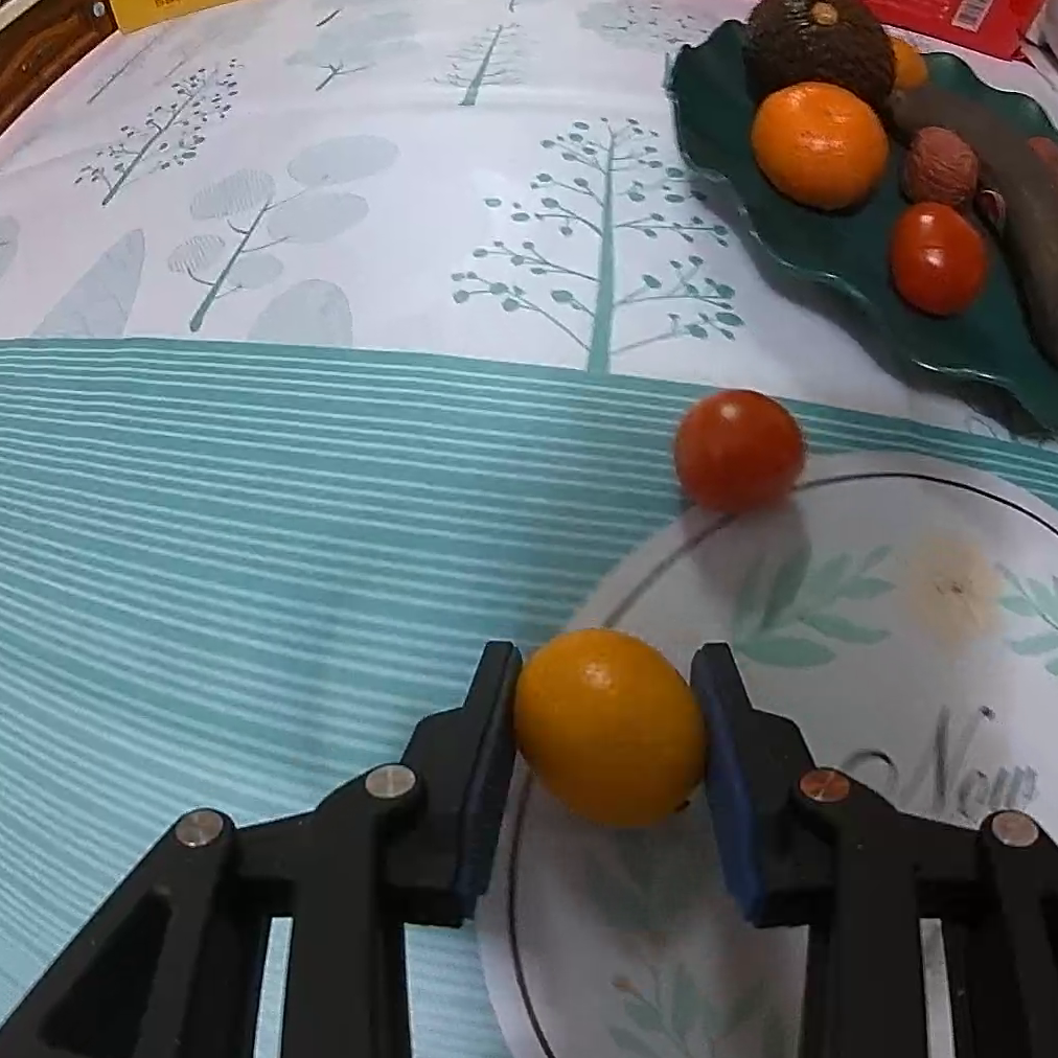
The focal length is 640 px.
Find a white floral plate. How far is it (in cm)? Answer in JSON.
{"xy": [951, 649], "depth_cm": 13.6}
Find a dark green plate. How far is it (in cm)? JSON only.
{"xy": [702, 88], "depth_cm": 19.7}
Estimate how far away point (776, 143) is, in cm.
17.6
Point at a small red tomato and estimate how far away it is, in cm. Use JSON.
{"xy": [736, 441], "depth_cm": 13.1}
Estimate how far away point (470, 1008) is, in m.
0.099
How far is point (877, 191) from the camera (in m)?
0.200
